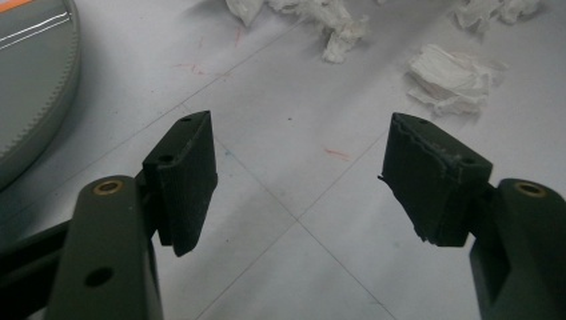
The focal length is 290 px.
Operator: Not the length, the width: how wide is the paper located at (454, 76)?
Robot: about 4.5cm
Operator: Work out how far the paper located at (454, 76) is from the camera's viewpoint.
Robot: about 17.7cm
